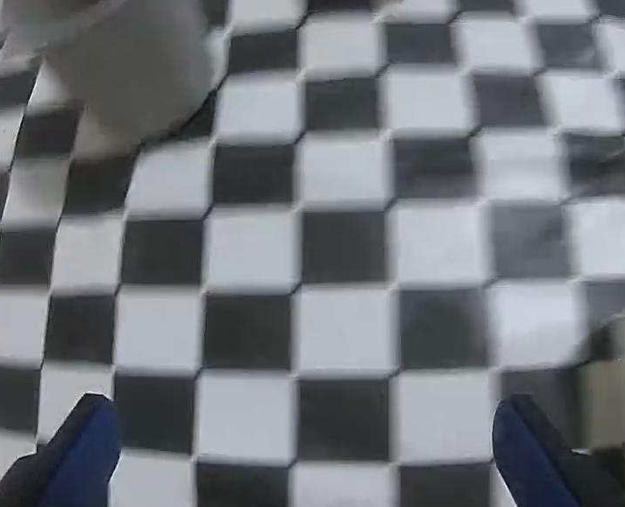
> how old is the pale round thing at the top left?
can't tell its age from the photo.
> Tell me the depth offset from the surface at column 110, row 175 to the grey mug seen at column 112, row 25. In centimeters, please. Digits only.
-8.8
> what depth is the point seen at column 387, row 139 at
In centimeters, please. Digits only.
29.6
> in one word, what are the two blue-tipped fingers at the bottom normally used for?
gripping
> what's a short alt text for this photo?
pale container on a black and white checkered surface
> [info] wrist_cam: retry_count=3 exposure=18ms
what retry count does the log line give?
3 retries
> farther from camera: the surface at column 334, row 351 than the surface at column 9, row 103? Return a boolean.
false
